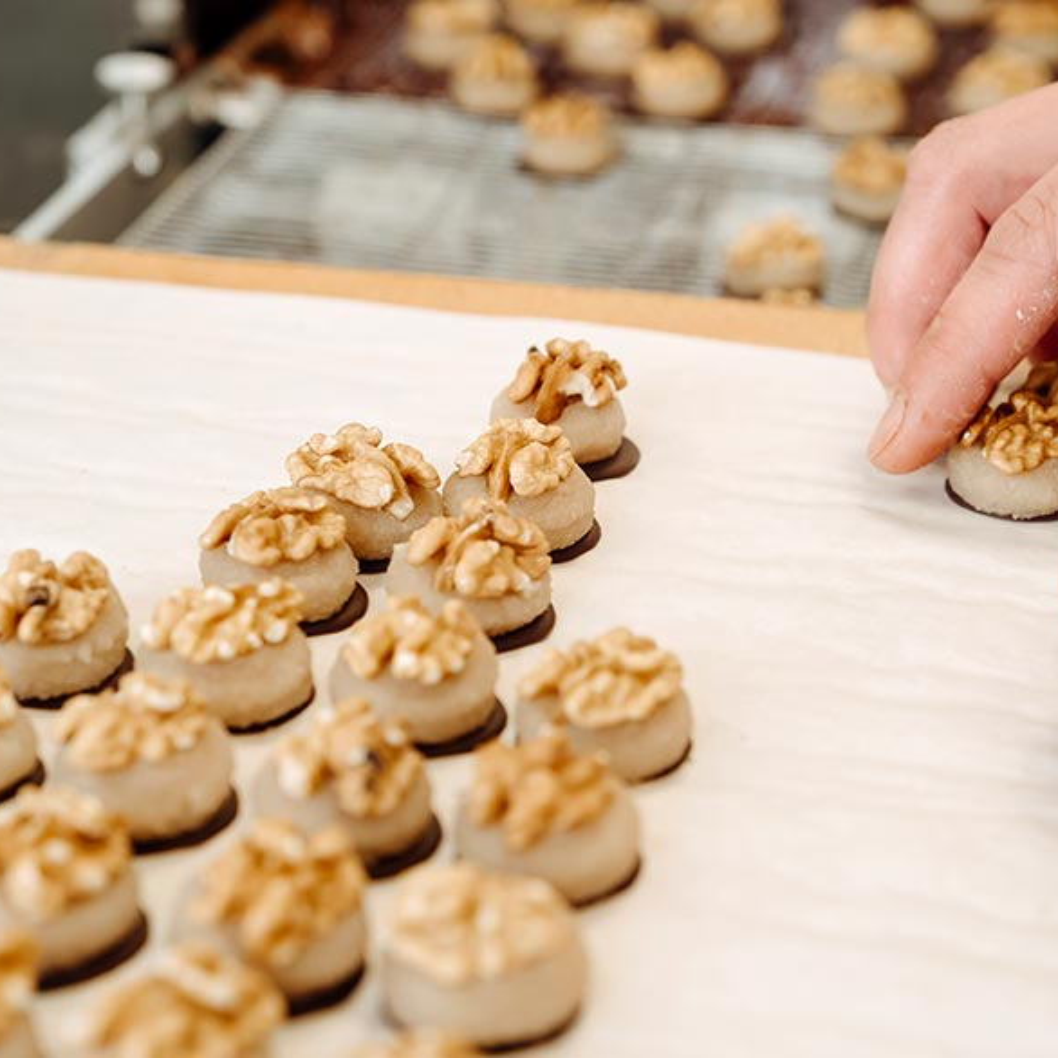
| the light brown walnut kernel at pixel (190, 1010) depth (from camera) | 46 cm. |
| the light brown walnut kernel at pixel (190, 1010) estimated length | 3 cm. |
